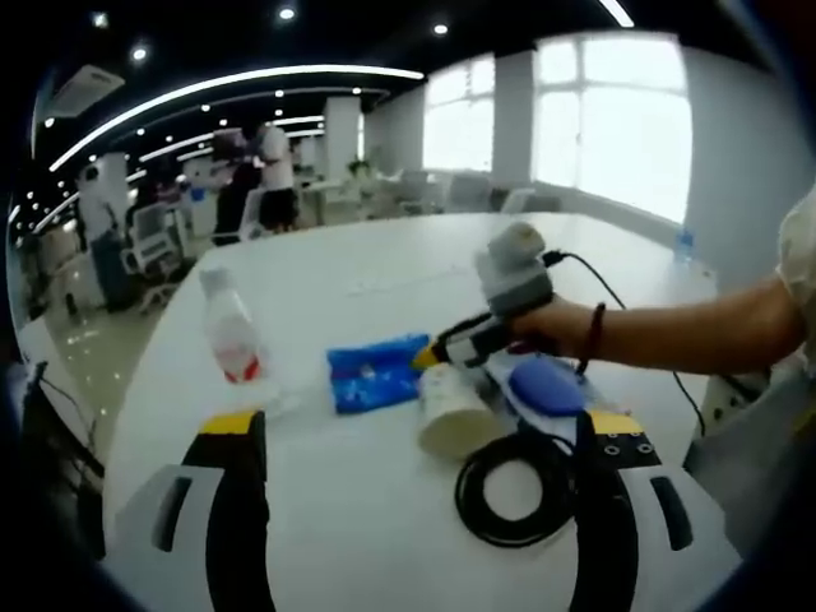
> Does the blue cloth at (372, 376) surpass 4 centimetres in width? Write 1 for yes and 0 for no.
1
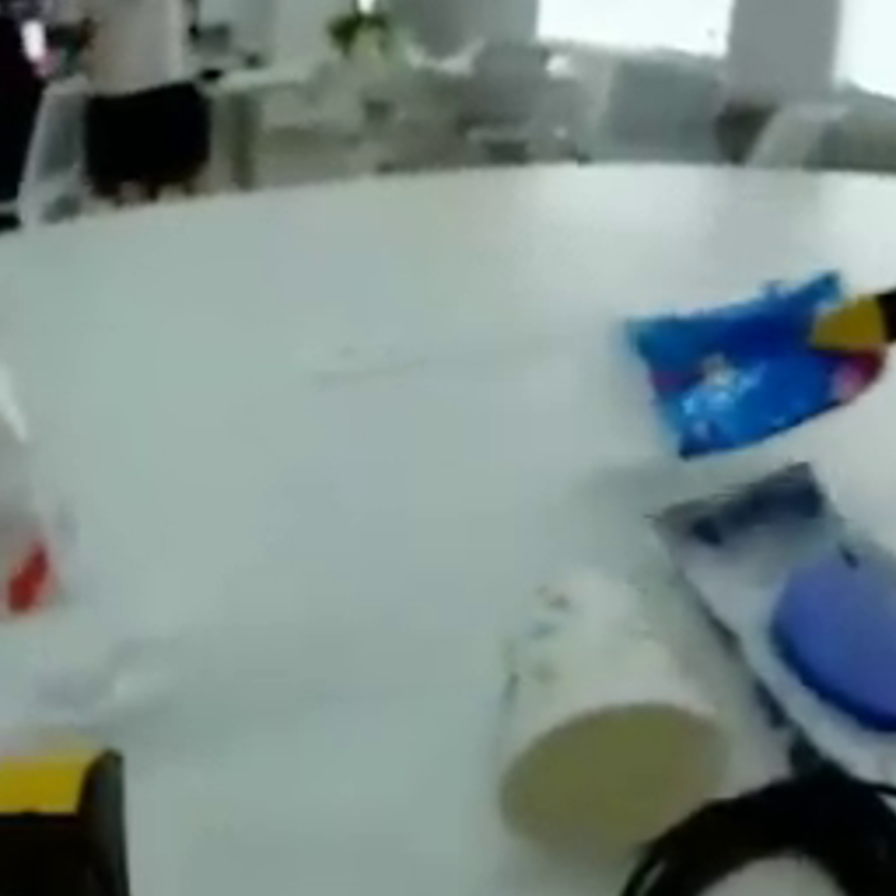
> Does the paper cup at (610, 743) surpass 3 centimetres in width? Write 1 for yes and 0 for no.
1
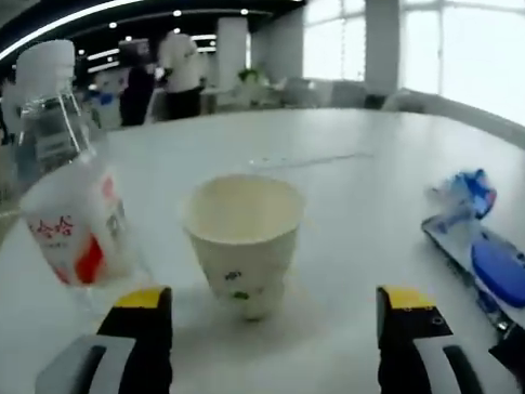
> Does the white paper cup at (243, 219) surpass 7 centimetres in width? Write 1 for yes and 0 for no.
0
